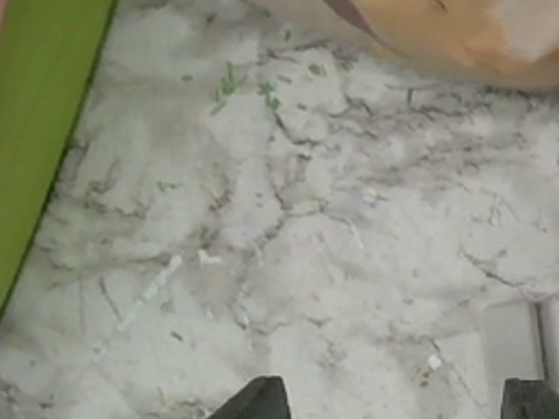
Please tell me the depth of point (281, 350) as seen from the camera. about 0.389 meters
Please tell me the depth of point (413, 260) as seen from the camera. about 0.343 meters
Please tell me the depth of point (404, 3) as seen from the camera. about 0.232 meters
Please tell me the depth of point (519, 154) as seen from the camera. about 0.312 meters
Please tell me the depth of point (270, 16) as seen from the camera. about 0.390 meters
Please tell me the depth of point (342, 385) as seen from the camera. about 0.367 meters
